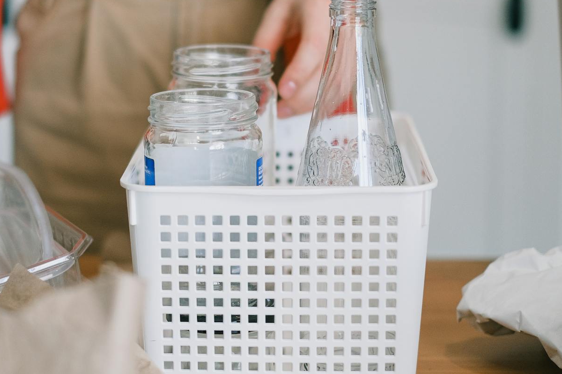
Question: Distance of the clear glass bottle located at (351,106) relative to the basket rim located at (298,190)?
Answer: 0.103 m

